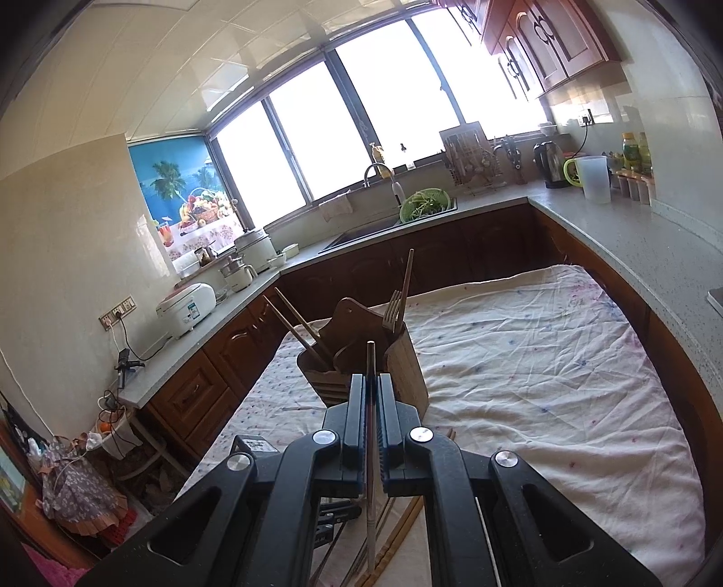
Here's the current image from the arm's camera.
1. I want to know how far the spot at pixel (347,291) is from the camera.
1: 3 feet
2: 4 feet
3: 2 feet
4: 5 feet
4
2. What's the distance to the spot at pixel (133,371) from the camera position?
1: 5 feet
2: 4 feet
2
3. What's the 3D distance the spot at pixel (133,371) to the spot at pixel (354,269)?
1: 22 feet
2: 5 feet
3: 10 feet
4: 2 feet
2
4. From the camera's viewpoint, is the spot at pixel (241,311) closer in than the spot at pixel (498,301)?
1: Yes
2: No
2
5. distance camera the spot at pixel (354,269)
5 feet
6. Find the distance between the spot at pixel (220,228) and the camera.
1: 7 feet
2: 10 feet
1
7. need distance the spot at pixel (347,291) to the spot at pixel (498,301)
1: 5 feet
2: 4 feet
2
